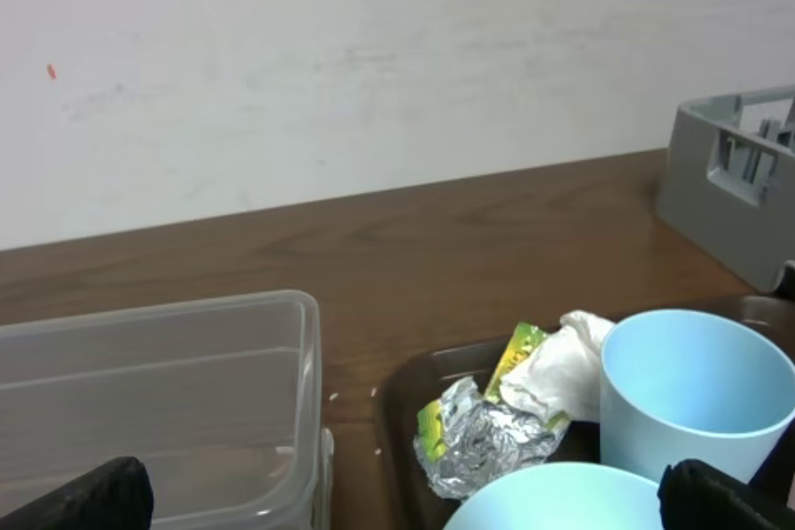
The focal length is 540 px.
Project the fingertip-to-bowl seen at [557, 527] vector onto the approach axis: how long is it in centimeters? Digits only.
9.0
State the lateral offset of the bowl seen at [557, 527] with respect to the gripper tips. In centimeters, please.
right: 6.2
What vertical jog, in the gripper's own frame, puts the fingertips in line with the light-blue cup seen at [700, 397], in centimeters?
down: 8.3
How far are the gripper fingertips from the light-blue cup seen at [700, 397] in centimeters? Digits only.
21.2
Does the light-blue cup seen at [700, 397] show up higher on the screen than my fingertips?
yes
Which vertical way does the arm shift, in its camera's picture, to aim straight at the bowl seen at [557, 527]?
down
